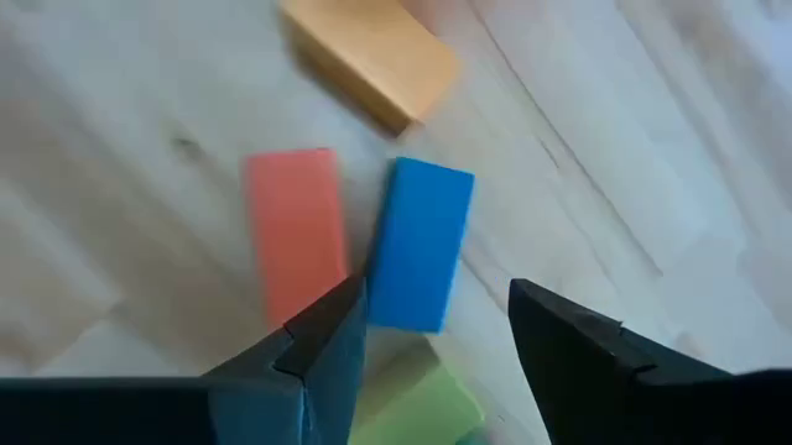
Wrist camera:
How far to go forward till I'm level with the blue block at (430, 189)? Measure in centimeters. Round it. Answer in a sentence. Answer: The blue block at (430, 189) lies ahead of the gripper tips, along the gripper axis, by 5 cm.
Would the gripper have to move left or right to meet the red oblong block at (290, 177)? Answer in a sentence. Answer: To bring the tool in line with the red oblong block at (290, 177), nudge it left.
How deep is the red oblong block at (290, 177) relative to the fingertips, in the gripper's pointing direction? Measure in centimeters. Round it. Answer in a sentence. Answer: The red oblong block at (290, 177) lies ahead of the gripper tips, along the gripper axis, by 4 cm.
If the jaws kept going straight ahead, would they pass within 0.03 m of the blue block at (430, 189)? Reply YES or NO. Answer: YES
